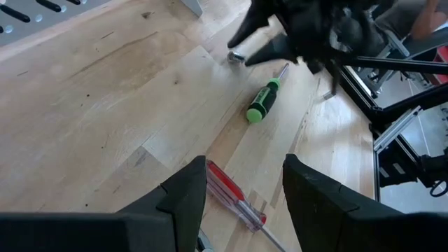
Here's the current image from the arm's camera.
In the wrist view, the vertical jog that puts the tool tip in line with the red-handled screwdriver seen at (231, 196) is 0.091 m down.
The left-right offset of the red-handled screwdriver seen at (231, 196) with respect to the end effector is 0.004 m to the left.
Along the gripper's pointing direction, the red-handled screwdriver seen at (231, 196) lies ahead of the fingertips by 0.100 m.
